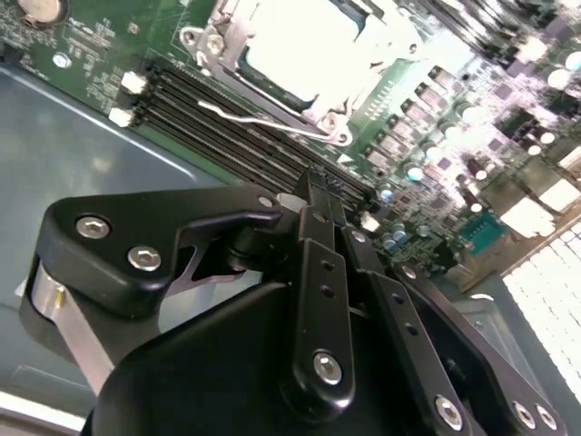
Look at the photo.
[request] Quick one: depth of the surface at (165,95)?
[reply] ~19.0 cm
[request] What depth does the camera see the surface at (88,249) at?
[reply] ~6.7 cm
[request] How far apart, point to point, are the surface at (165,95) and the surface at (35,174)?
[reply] ~10.5 cm
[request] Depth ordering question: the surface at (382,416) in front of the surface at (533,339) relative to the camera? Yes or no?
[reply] Yes
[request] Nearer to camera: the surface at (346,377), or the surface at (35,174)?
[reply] The surface at (346,377)
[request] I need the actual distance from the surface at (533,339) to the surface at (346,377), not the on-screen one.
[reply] ~15.9 cm
